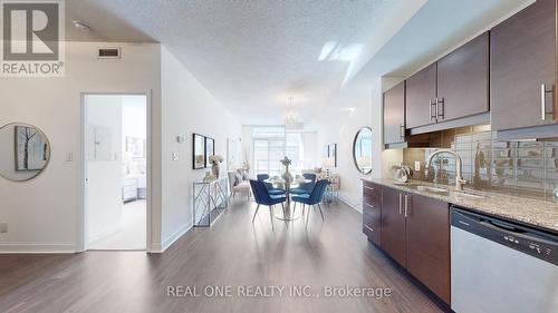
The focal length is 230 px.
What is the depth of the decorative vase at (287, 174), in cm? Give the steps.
Endpoints: (284, 166), (290, 183)
Real span: about 37.4 cm
Span in pixels = sqrt((290 - 284)^2 + (183 - 166)^2) = 18 px
Depth = focal length * real span / span in pixels = 230 * 37.4 / 18 = 477.9 cm
